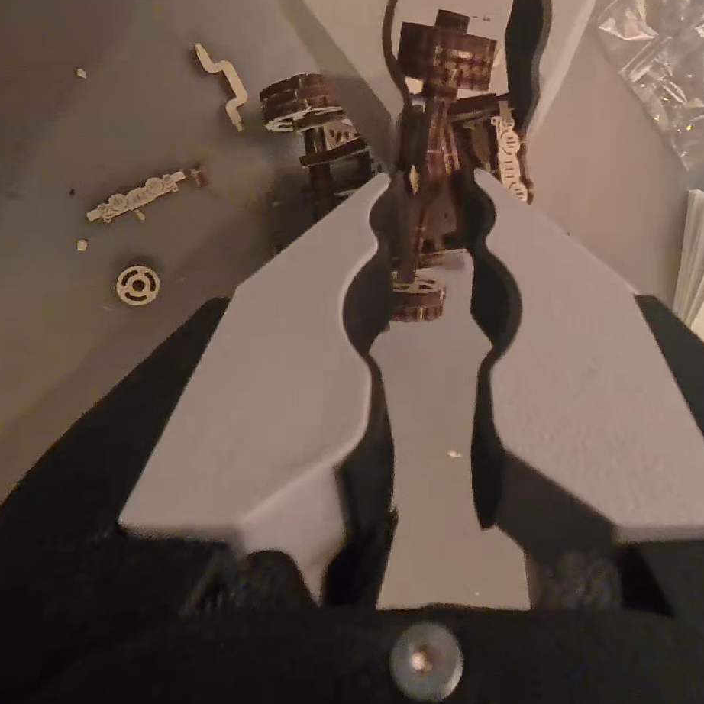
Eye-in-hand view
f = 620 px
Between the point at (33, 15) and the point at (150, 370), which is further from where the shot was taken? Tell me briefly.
My answer is the point at (33, 15).
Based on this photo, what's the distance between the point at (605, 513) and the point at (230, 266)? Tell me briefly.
~180 millimeters
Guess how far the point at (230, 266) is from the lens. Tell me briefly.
Roughly 225 millimeters from the viewpoint.
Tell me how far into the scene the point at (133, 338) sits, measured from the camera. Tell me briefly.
Roughly 220 millimeters from the viewpoint.
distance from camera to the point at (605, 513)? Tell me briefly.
That's 66 millimeters.
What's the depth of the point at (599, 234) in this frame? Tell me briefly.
Estimated at 269 millimeters.
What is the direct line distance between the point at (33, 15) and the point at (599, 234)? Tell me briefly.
Around 236 millimeters.
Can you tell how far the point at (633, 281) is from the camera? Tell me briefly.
About 277 millimeters from the camera.
